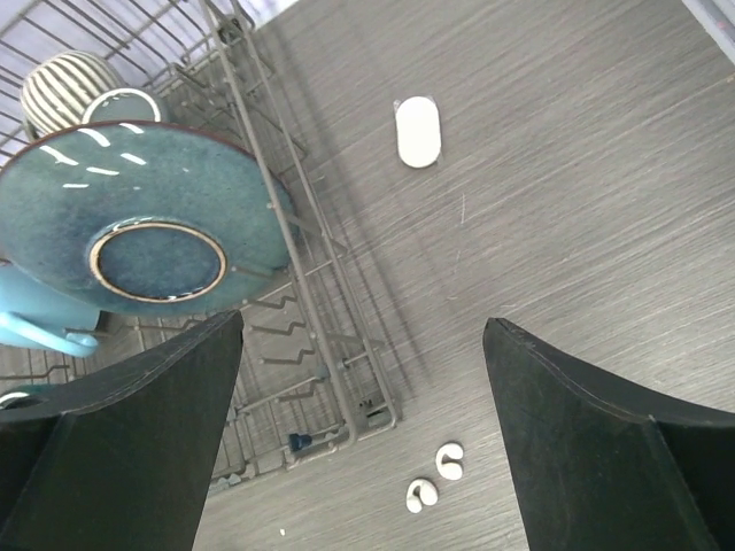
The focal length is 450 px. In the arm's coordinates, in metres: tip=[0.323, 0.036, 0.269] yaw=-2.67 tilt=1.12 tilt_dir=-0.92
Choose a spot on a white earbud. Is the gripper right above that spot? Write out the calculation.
White earbud: pixel (450, 470)
Spot straight below the gripper: (472, 355)
Error right in the picture ≈ -0.021 m
Error up in the picture ≈ -0.092 m
Picture right, in the arm's axes = (cos(yaw), sin(yaw)) = (cos(-2.67), sin(-2.67)) = (-0.891, -0.454)
Picture up, in the arm's axes = (-sin(yaw), cos(yaw)) = (0.454, -0.891)
Move = error right * picture right + error up * picture up = -0.021 * (-0.891, -0.454) + (-0.092) * (0.454, -0.891) = (-0.023, 0.092) m
Goal = tip + move = (0.323, 0.036) + (-0.023, 0.092) = (0.300, 0.128) m
Distance to move = sqrt((-0.023)^2 + 0.092^2) = 0.095 m
Lined up (within 0.02 m)? 0.095 >= 0.02, so no
